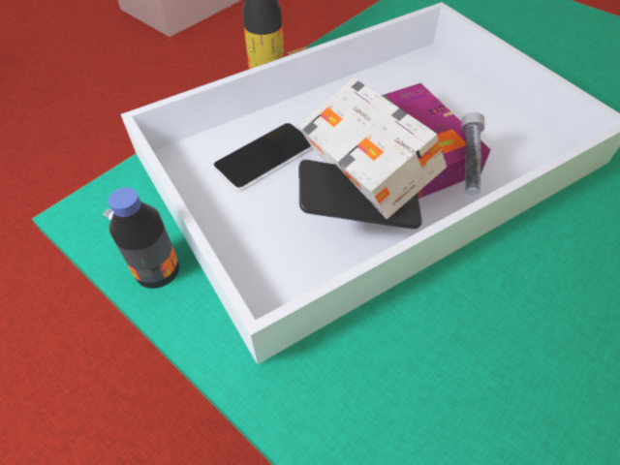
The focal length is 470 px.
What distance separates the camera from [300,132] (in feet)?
2.444

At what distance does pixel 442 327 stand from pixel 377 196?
0.566 feet

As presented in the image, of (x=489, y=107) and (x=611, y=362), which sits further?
(x=489, y=107)

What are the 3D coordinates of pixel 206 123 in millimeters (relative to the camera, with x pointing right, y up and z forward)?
(-164, 173, 752)

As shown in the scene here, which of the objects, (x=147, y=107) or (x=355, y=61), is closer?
(x=147, y=107)

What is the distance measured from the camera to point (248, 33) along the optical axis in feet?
2.406

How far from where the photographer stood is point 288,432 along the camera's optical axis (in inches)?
18.97

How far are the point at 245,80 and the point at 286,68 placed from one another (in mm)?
73

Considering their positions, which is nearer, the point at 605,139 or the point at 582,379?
the point at 582,379

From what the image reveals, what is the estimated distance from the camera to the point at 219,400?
502mm

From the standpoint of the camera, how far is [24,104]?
70.93 inches

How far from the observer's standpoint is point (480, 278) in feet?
1.943

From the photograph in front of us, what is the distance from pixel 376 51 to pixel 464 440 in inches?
25.52

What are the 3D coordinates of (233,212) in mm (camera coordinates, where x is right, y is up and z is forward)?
(-105, 28, 656)

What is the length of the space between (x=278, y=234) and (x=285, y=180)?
0.100 m

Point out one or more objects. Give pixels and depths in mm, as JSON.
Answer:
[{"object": "box", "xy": [375, 145], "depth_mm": 547}, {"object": "bolt", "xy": [473, 150], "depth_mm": 633}, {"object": "phone", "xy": [263, 157], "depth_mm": 711}]

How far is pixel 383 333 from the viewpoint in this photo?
547 mm

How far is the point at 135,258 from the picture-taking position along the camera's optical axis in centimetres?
53.2
